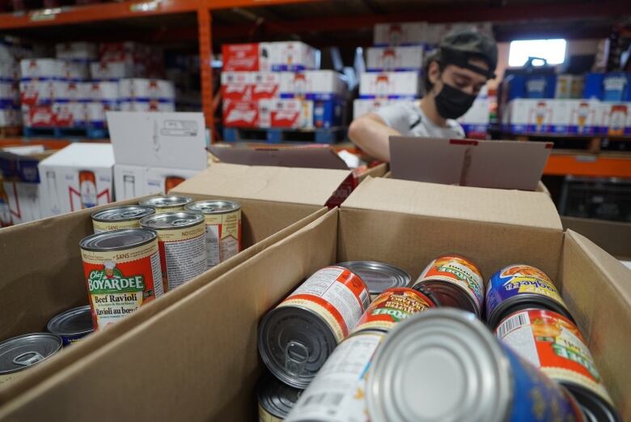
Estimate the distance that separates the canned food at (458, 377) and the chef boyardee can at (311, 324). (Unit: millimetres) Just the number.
154
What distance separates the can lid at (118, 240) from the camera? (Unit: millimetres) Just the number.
449
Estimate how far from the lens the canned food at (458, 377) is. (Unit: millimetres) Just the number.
271
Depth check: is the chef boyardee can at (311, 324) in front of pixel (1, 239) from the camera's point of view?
Yes.
